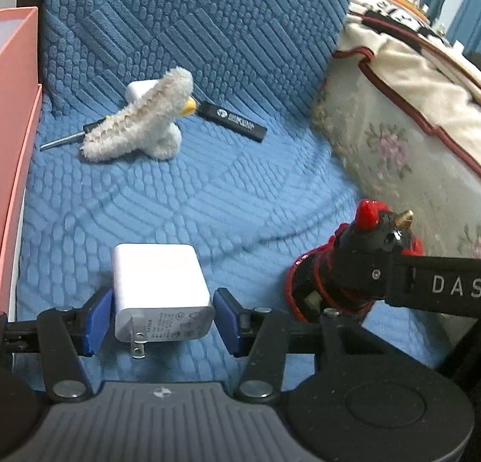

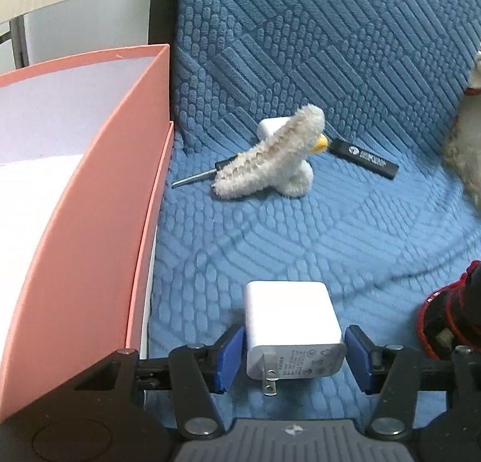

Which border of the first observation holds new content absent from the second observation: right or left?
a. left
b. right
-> b.
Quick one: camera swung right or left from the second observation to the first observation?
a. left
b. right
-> b.
